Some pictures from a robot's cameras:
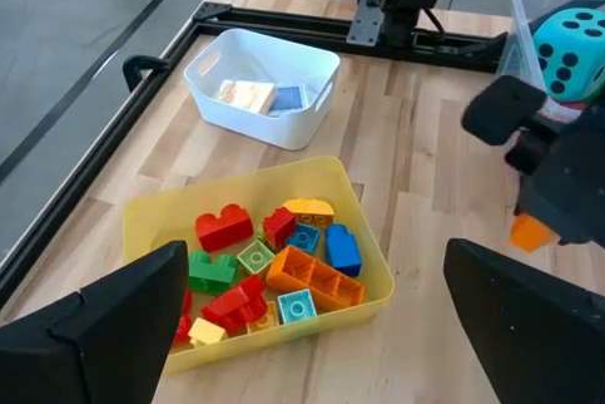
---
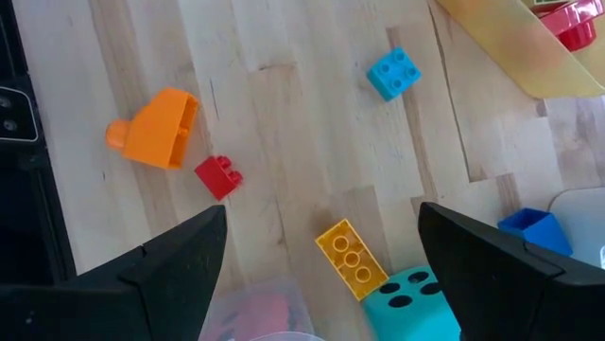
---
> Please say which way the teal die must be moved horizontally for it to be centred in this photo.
left
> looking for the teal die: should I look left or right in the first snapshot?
right
